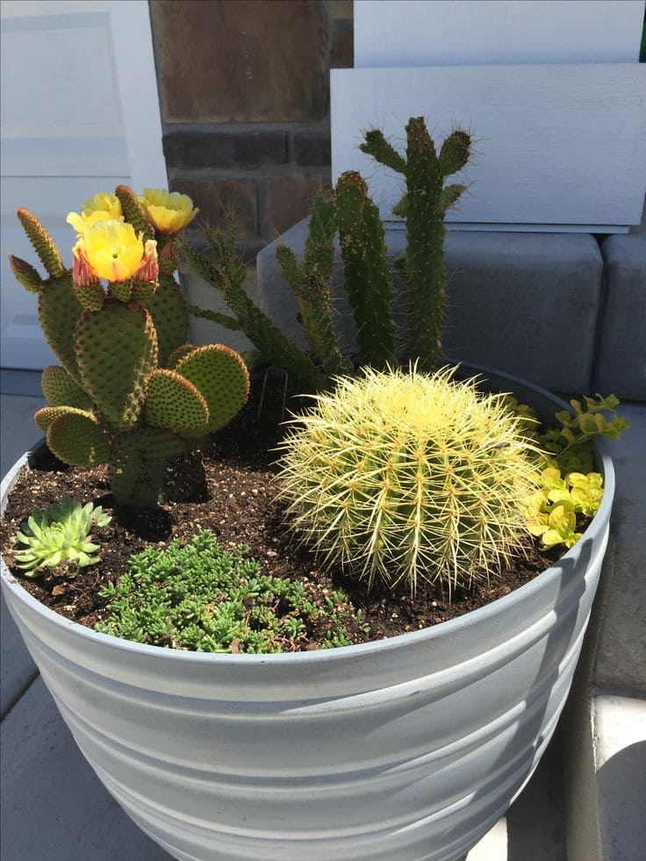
**Which is closer to where the photo was taken from, the spot at pixel (223, 115) or the spot at pixel (609, 622)?
a. the spot at pixel (223, 115)
b. the spot at pixel (609, 622)**
b

**distance from the gray stone block at (486, 301) to the spot at pixel (223, 115)?
a. 520 mm
b. 1090 mm**
a

**checking depth order, the gray stone block at (486, 301) or the echeveria rosette at (59, 537) nearer the camera?
a. the gray stone block
b. the echeveria rosette**
b

